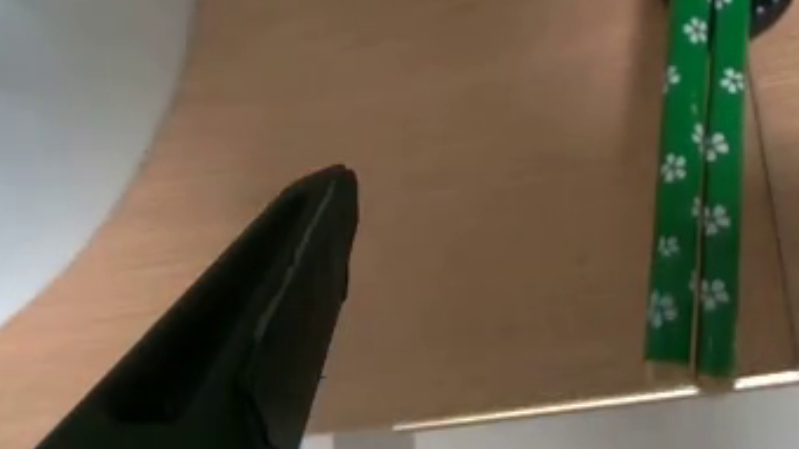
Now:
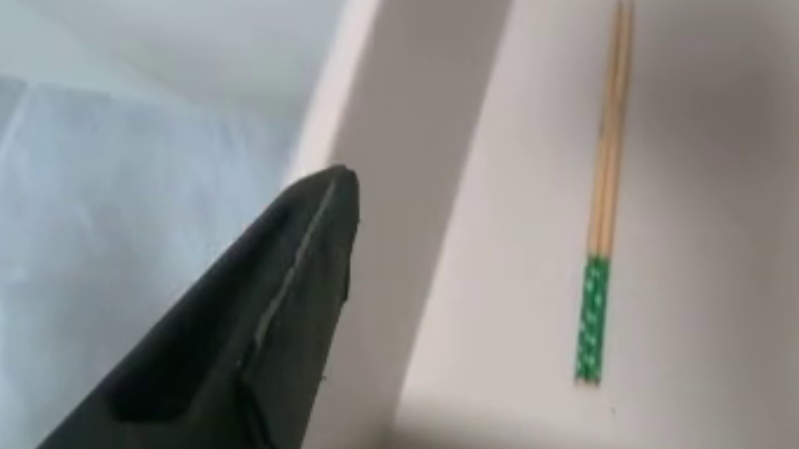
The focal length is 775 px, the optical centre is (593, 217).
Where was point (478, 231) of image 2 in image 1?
out of view
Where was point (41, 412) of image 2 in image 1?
out of view
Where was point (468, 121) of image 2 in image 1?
out of view
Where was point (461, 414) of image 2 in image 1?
out of view
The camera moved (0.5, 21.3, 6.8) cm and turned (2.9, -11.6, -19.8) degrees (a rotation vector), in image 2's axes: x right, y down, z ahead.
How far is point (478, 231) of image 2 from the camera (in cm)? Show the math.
Match in image 1: out of view, so can't triangulate
Estimated depth ≈ 46.9 cm
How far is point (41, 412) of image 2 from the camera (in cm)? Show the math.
Match in image 1: out of view, so can't triangulate
Estimated depth ≈ 96.6 cm
